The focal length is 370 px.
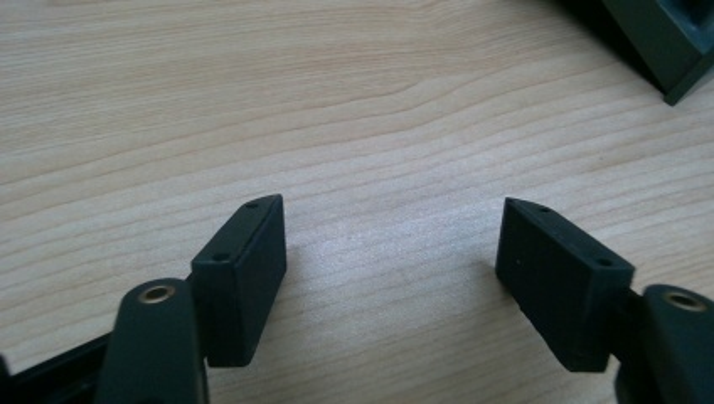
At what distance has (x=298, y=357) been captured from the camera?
0.098 metres

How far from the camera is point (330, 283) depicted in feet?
0.354

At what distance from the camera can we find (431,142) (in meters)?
0.133

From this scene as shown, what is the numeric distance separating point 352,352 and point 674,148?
5.36 inches

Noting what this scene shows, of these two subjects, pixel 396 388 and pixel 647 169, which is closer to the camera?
pixel 396 388

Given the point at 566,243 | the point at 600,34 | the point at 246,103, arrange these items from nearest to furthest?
the point at 566,243 < the point at 246,103 < the point at 600,34

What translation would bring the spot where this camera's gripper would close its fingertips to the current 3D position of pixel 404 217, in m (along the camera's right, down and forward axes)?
(0.006, -0.002, 0.005)

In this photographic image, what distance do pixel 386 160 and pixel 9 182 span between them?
129 millimetres

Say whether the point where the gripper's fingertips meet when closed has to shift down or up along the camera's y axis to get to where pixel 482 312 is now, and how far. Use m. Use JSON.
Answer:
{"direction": "down", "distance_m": 0.024}

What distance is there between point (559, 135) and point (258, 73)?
0.395 feet

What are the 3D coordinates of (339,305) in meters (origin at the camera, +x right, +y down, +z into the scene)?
(-0.005, 0.030, 0.105)

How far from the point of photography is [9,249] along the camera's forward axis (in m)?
0.112

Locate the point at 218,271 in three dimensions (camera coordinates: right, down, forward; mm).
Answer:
(-24, 12, 63)

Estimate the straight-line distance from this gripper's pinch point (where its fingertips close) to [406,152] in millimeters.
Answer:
32

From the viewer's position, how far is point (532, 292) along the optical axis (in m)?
0.080

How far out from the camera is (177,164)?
127 millimetres

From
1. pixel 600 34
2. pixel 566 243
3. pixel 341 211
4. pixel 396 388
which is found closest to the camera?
pixel 566 243

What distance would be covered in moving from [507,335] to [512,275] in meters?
0.024

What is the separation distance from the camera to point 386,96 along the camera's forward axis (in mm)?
144

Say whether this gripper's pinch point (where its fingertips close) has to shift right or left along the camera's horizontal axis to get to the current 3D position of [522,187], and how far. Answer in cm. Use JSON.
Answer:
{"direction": "right", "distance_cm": 4.7}

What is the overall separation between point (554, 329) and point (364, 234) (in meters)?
0.059

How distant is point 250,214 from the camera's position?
0.081 meters

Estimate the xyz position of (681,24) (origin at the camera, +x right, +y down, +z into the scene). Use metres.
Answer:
(0.118, -0.065, 0.132)

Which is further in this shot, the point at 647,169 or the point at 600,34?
the point at 600,34

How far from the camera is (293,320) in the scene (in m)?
0.103

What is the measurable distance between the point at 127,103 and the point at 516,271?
0.150 meters

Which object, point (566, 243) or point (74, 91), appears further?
point (74, 91)
